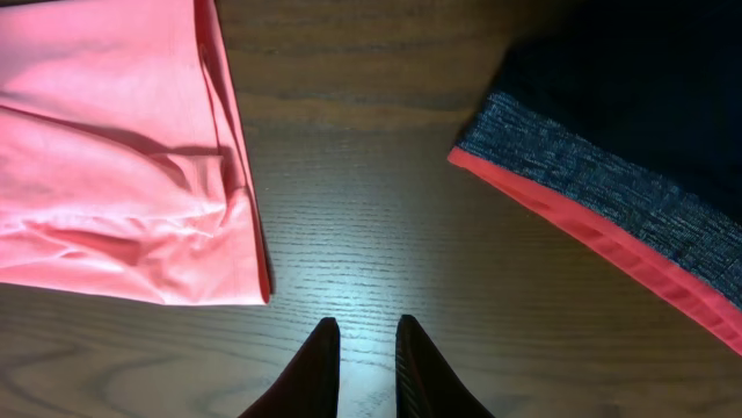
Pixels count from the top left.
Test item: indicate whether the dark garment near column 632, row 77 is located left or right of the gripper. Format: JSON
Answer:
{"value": "right"}
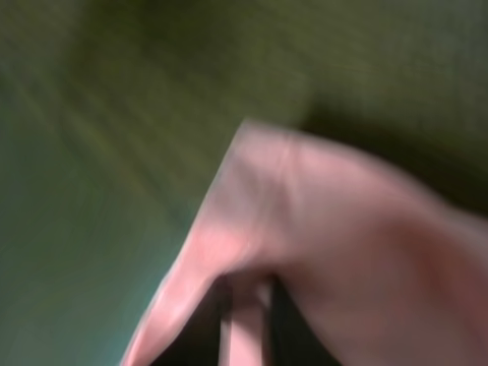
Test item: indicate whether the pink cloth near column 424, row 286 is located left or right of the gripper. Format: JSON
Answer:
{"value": "right"}
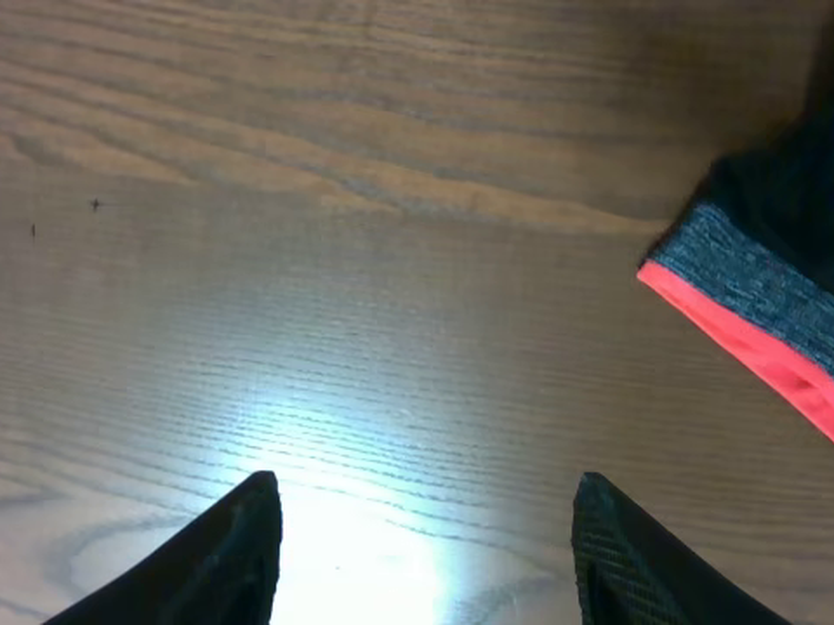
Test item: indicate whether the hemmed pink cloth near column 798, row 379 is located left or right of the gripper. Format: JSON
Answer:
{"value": "right"}
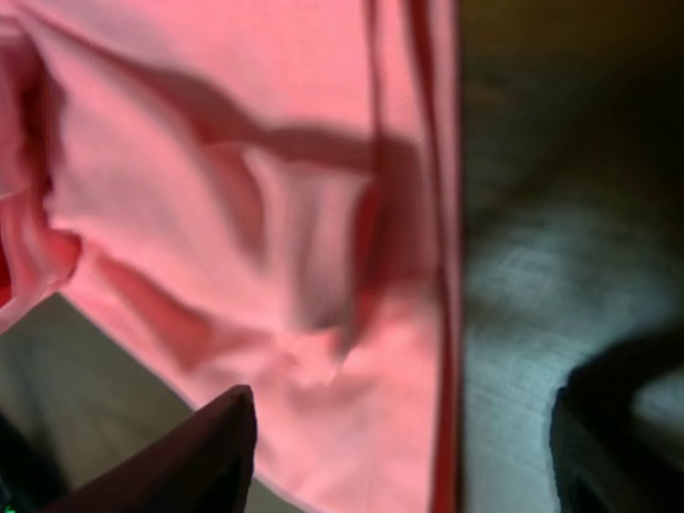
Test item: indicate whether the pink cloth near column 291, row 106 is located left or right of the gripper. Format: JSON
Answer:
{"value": "left"}
